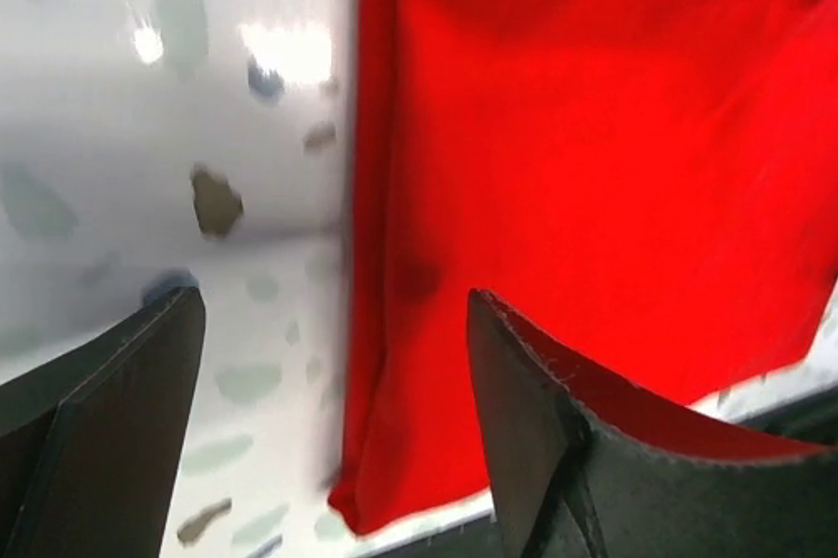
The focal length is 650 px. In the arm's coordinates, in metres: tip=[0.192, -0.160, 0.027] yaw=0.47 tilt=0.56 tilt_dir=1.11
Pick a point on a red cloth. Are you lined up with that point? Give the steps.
Red cloth: at (625, 42)
Spot straight below the gripper: (298, 251)
Gap right in the image ≈ 0.088 m
Gap up in the image ≈ 0.047 m
Image right, in the arm's axes = (cos(yaw), sin(yaw)) = (cos(0.47), sin(0.47)) = (0.892, 0.453)
Image up, in the arm's axes = (-sin(yaw), cos(yaw)) = (-0.453, 0.892)
Move = gap right × image right + gap up × image up = 0.088 × (0.892, 0.453) + 0.047 × (-0.453, 0.892) = (0.057, 0.082) m
Target = tip + move = (0.192, -0.160) + (0.057, 0.082) = (0.249, -0.078) m
Distance to move = √(0.057² + 0.082²) = 0.100 m
Lined up (within 0.02 m)? 0.100 ≥ 0.02, so no
